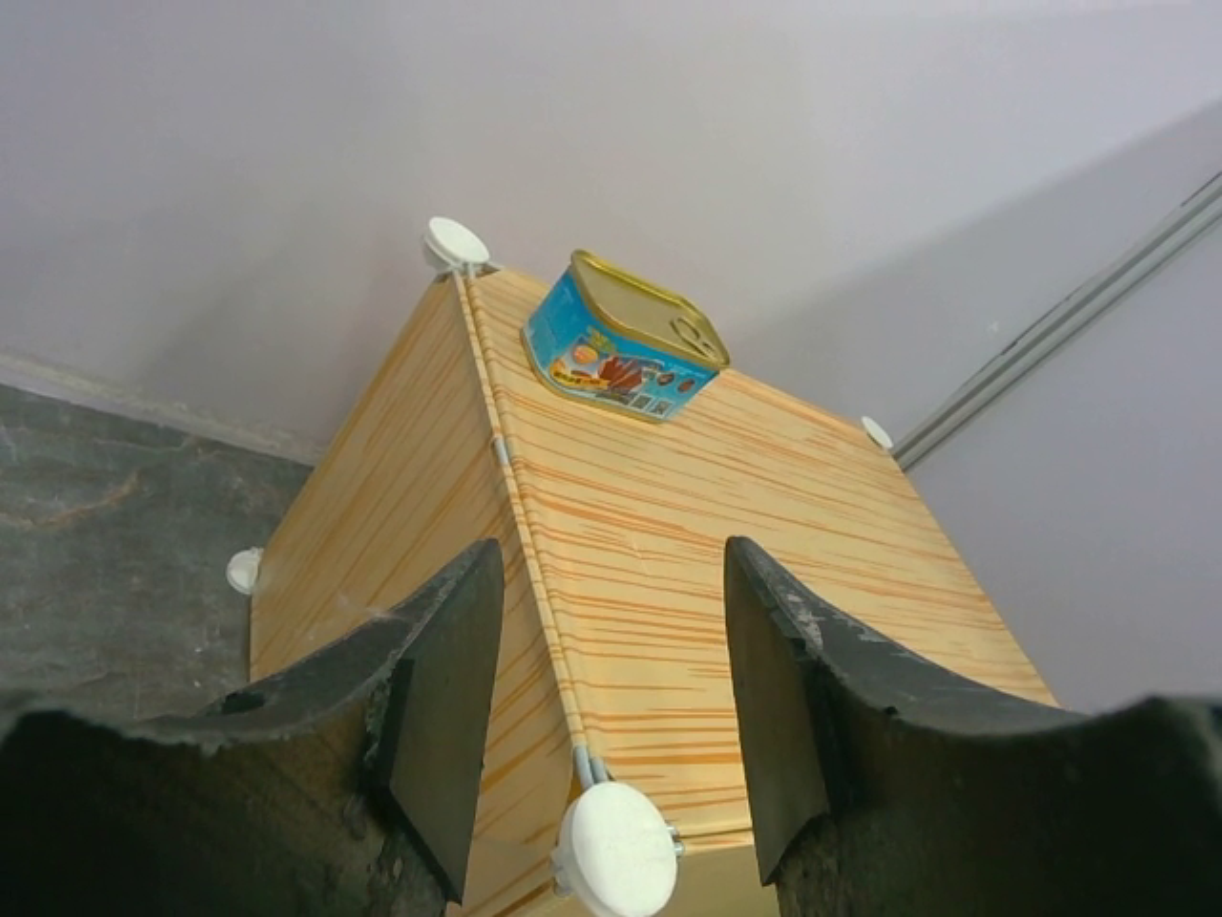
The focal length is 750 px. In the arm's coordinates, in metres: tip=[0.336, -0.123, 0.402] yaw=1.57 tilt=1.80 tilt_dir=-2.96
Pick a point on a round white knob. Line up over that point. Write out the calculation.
Round white knob: pixel (613, 858)
Where the gripper would land: (403, 764)
Gap right in the picture ≈ 0.060 m
Gap up in the picture ≈ -0.008 m
Picture right, in the arm's axes = (cos(yaw), sin(yaw)) = (cos(1.57), sin(1.57)) = (0.001, 1.000)
Picture up, in the arm's axes = (-sin(yaw), cos(yaw)) = (-1.000, 0.001)
Move = gap right * picture right + gap up * picture up = 0.060 * (0.001, 1.000) + (-0.008) * (-1.000, 0.001) = (0.008, 0.060) m
Target = tip + move = (0.336, -0.123) + (0.008, 0.060) = (0.344, -0.063) m
Length of the move = sqrt(0.008^2 + 0.060^2) = 0.061 m
Lined up before moving (within 0.02 m)? 0.061 >= 0.02, so no
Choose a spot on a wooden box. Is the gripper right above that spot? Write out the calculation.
Wooden box: pixel (613, 511)
Where the gripper would land: (403, 764)
Gap right in the picture ≈ 0.060 m
Gap up in the picture ≈ 0.144 m
Picture right, in the arm's axes = (cos(yaw), sin(yaw)) = (cos(1.57), sin(1.57)) = (0.001, 1.000)
Picture up, in the arm's axes = (-sin(yaw), cos(yaw)) = (-1.000, 0.001)
Move = gap right * picture right + gap up * picture up = 0.060 * (0.001, 1.000) + 0.144 * (-1.000, 0.001) = (-0.144, 0.060) m
Target = tip + move = (0.336, -0.123) + (-0.144, 0.060) = (0.192, -0.063) m
Length of the move = sqrt((-0.144)^2 + 0.060^2) = 0.156 m
Lined up (within 0.02 m)? 0.156 >= 0.02, so no
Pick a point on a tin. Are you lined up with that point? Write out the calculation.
Tin: pixel (613, 339)
Where the gripper would land: (403, 764)
Gap right in the picture ≈ 0.027 m
Gap up in the picture ≈ 0.201 m
Picture right, in the arm's axes = (cos(yaw), sin(yaw)) = (cos(1.57), sin(1.57)) = (0.001, 1.000)
Picture up, in the arm's axes = (-sin(yaw), cos(yaw)) = (-1.000, 0.001)
Move = gap right * picture right + gap up * picture up = 0.027 * (0.001, 1.000) + 0.201 * (-1.000, 0.001) = (-0.201, 0.027) m
Target = tip + move = (0.336, -0.123) + (-0.201, 0.027) = (0.135, -0.096) m
Length of the move = sqrt((-0.201)^2 + 0.027^2) = 0.203 m
Lined up (within 0.02 m)? 0.203 >= 0.02, so no
